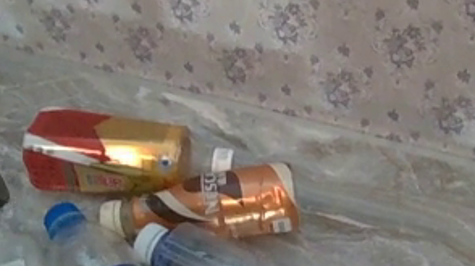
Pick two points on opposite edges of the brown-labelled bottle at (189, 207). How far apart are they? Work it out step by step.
Physical span ≈ 16.4 cm
Edges: (99, 217), (295, 196)
Apparent span = √((295 − 99)² + (217 − 196)²) = 197 px
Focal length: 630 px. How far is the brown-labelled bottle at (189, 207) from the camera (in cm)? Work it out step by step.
Distance = focal length × physical span / apparent span = 630 × 16.4 / 197 = 52.4 cm
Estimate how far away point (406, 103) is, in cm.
63.0
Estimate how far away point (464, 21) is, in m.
0.555
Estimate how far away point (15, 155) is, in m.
0.622
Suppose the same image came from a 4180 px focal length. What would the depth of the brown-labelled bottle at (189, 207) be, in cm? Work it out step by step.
Distance = focal length × physical span / apparent span = 4180 × 16.4 / 197 = 348.0 cm
